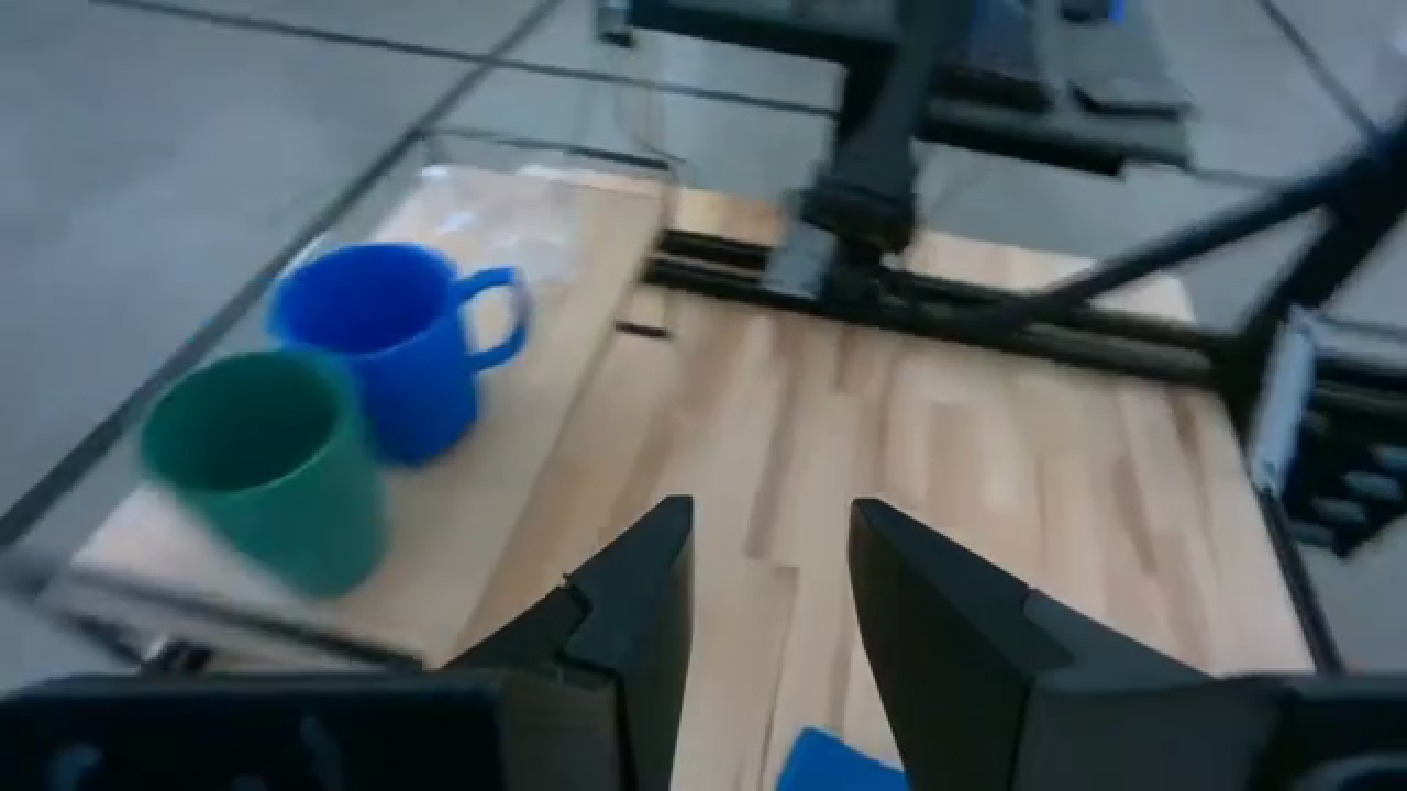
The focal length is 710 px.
Query: To push the handle toward the green cup, should I put my hand on the right or left side of the handle, as seen from the camera?
Result: right
Query: In a right-to-left scan of the image, is the blue mug met after or before the midpoint?
Result: after
Query: Wiping the photo from its left edge toward its right edge, which gets reached sooner, the green cup or the handle?
Result: the green cup
